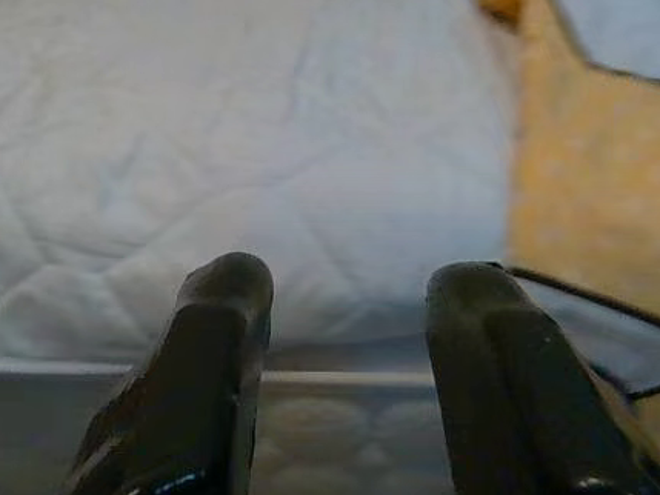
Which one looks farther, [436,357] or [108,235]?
[108,235]

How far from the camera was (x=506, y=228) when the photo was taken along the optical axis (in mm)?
370

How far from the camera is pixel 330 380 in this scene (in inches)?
14.49

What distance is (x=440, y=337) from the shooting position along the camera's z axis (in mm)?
96

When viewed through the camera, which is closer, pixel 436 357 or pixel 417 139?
pixel 436 357

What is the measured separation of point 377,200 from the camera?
0.374m

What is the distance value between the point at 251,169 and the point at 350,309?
10.9cm

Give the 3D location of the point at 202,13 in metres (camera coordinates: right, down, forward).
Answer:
(-0.121, -0.220, 0.573)

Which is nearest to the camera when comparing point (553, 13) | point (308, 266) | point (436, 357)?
point (436, 357)

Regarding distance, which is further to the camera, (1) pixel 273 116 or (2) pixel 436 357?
(1) pixel 273 116

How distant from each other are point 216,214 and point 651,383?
0.266 m

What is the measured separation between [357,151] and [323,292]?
104 millimetres

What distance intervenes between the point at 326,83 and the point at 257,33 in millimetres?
114

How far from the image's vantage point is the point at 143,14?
56.8 cm

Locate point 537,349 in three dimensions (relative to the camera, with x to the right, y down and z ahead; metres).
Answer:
(0.023, 0.011, 0.071)

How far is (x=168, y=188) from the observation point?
376 millimetres

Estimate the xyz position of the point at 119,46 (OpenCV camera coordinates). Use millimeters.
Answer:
(-178, -169, 512)

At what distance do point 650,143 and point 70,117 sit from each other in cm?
38.1

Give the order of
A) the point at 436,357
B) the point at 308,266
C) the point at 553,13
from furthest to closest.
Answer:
the point at 553,13 > the point at 308,266 > the point at 436,357

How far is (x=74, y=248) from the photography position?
357mm

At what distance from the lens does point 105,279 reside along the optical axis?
1.155 ft

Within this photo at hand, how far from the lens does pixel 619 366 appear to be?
0.358 metres

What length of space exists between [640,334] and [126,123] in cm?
34.3
